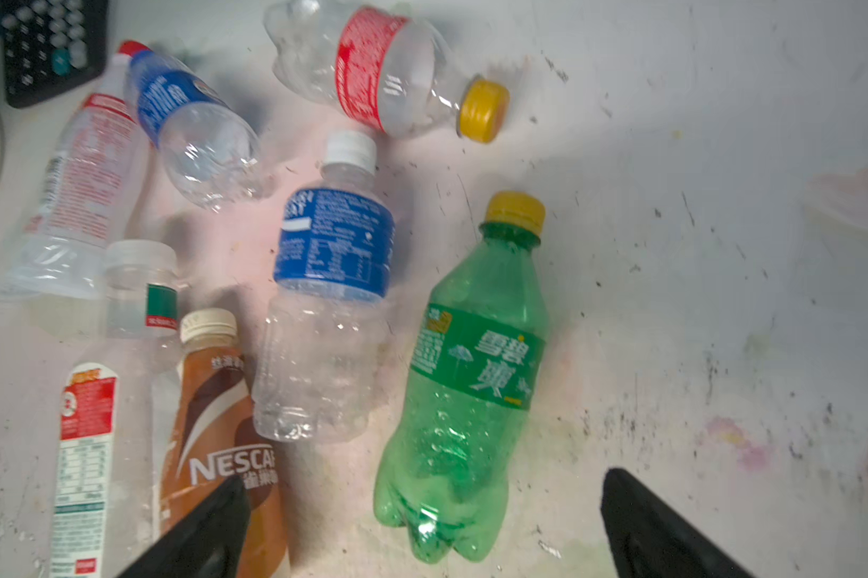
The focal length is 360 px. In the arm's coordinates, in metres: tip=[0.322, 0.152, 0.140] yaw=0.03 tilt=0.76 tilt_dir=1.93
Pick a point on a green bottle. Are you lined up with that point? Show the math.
Green bottle: at (442, 473)
Where the gripper would land if lowered straight down: (462, 449)
Error right in the picture ≈ -0.008 m
Error up in the picture ≈ -0.010 m
Picture right, in the arm's axes = (cos(yaw), sin(yaw)) = (cos(0.03), sin(0.03)) = (1.000, 0.030)
Picture up, in the arm's axes = (-sin(yaw), cos(yaw)) = (-0.030, 1.000)
Move = error right × picture right + error up × picture up = -0.008 × (1.000, 0.030) + (-0.010) × (-0.030, 1.000) = (-0.008, -0.010) m
Target = tip + move = (0.322, 0.152) + (-0.008, -0.010) = (0.314, 0.142) m
Length of the move = √((-0.008)² + (-0.010)²) = 0.013 m
Lined up (within 0.02 m)? 0.013 < 0.02, so yes
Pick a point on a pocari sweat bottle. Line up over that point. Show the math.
Pocari sweat bottle: at (333, 265)
Where the gripper would land if lowered straight down: (462, 449)
Error right in the picture ≈ -0.060 m
Error up in the picture ≈ 0.079 m
Picture right, in the arm's axes = (cos(yaw), sin(yaw)) = (cos(0.03), sin(0.03)) = (1.000, 0.030)
Picture up, in the arm's axes = (-sin(yaw), cos(yaw)) = (-0.030, 1.000)
Move = error right × picture right + error up × picture up = -0.060 × (1.000, 0.030) + 0.079 × (-0.030, 1.000) = (-0.062, 0.077) m
Target = tip + move = (0.322, 0.152) + (-0.062, 0.077) = (0.260, 0.229) m
Length of the move = √((-0.062)² + 0.077²) = 0.099 m
Lined up before moving (within 0.02 m)? 0.099 ≥ 0.02, so no
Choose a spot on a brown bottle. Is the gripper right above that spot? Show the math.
Brown bottle: at (216, 449)
Where the gripper would land if lowered straight down: (462, 449)
Error right in the picture ≈ -0.133 m
Error up in the picture ≈ -0.005 m
Picture right, in the arm's axes = (cos(yaw), sin(yaw)) = (cos(0.03), sin(0.03)) = (1.000, 0.030)
Picture up, in the arm's axes = (-sin(yaw), cos(yaw)) = (-0.030, 1.000)
Move = error right × picture right + error up × picture up = -0.133 × (1.000, 0.030) + (-0.005) × (-0.030, 1.000) = (-0.133, -0.009) m
Target = tip + move = (0.322, 0.152) + (-0.133, -0.009) = (0.189, 0.143) m
Length of the move = √((-0.133)² + (-0.009)²) = 0.133 m
Lined up (within 0.02 m)? 0.133 ≥ 0.02, so no
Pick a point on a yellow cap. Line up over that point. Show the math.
Yellow cap: at (485, 101)
Where the gripper would land if lowered straight down: (462, 449)
Error right in the picture ≈ 0.018 m
Error up in the picture ≈ 0.162 m
Picture right, in the arm's axes = (cos(yaw), sin(yaw)) = (cos(0.03), sin(0.03)) = (1.000, 0.030)
Picture up, in the arm's axes = (-sin(yaw), cos(yaw)) = (-0.030, 1.000)
Move = error right × picture right + error up × picture up = 0.018 × (1.000, 0.030) + 0.162 × (-0.030, 1.000) = (0.013, 0.163) m
Target = tip + move = (0.322, 0.152) + (0.013, 0.163) = (0.335, 0.315) m
Length of the move = √(0.013² + 0.163²) = 0.164 m
Lined up before moving (within 0.02 m)? 0.164 ≥ 0.02, so no
